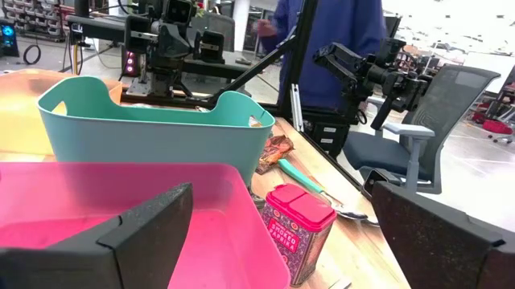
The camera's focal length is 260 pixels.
In the pointing direction, the distance still to close between the jaws and the tray near (74,195) is 15 centimetres.
Centering the tool tip on the tray near (74,195) calls for a sideways translation of 22 centimetres left.
Looking through the wrist camera, the vertical separation between the gripper's forward line and the tray near (74,195) is 9 centimetres down.
